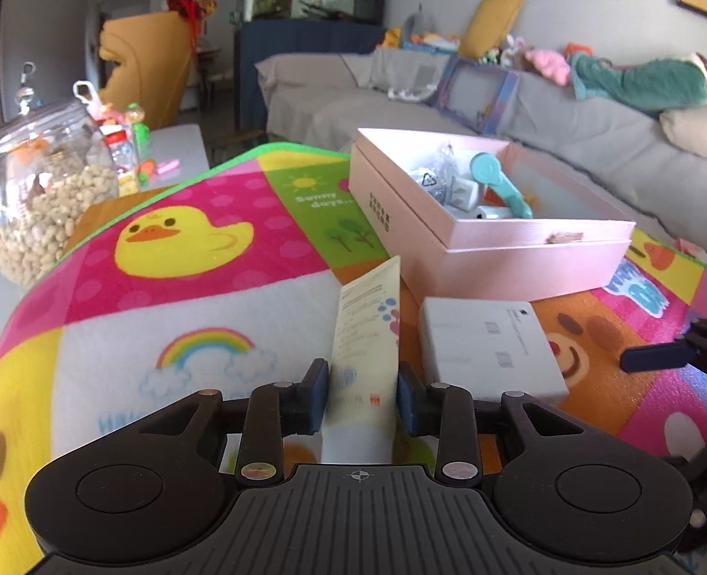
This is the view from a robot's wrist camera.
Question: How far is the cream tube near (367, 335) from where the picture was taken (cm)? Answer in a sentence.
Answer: The distance between the lens and the cream tube near (367, 335) is 15 centimeters.

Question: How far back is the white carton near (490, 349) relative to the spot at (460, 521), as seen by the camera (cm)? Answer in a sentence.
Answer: The depth gap between the spot at (460, 521) and the farther white carton near (490, 349) is 11 centimeters.

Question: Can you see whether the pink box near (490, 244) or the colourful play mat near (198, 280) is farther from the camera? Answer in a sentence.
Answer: Between the pink box near (490, 244) and the colourful play mat near (198, 280), the more distant from the lens is the colourful play mat.

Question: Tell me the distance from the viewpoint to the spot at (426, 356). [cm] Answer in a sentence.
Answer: From the viewpoint of this photo, the spot at (426, 356) is 17 centimeters away.

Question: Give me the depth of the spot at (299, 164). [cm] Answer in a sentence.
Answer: The spot at (299, 164) has a depth from the camera of 39 centimeters.

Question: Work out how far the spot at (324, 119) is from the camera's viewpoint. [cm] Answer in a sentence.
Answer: The picture puts the spot at (324, 119) at a depth of 109 centimeters.

